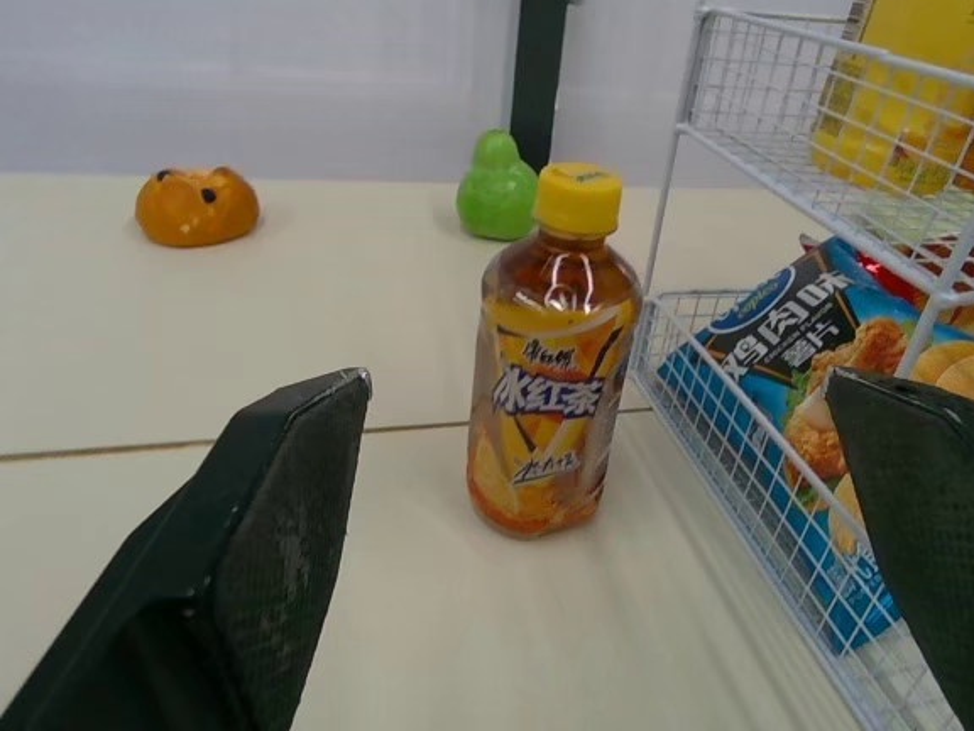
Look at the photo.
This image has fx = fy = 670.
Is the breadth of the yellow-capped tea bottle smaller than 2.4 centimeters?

no

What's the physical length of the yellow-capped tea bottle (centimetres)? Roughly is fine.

16

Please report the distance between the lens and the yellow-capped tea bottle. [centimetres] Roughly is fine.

25

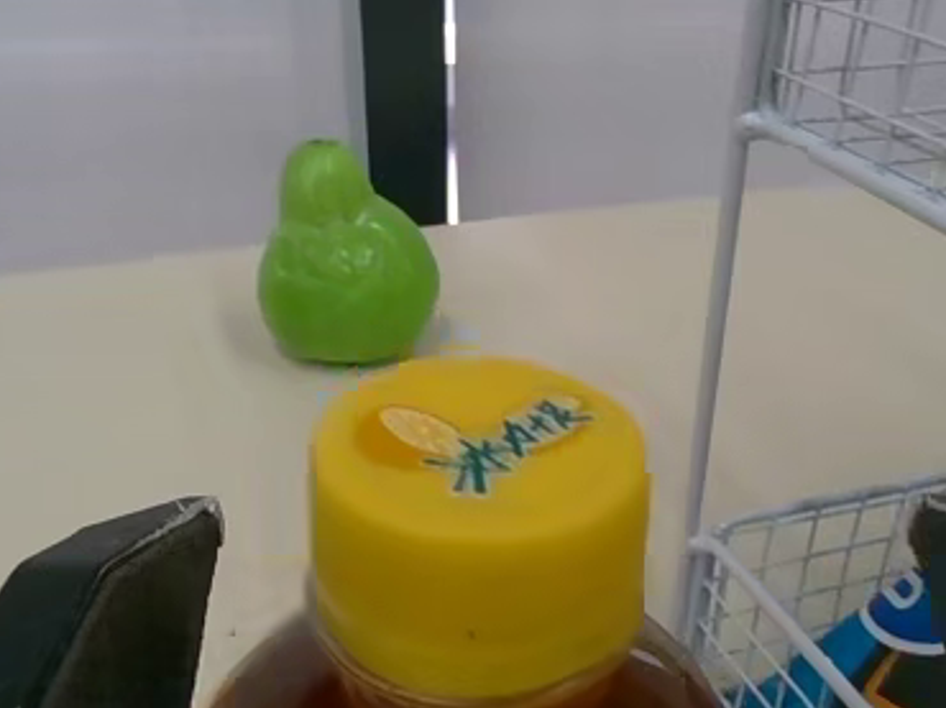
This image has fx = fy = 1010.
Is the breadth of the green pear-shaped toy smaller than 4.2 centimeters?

no

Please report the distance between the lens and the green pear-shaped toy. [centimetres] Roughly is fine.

40

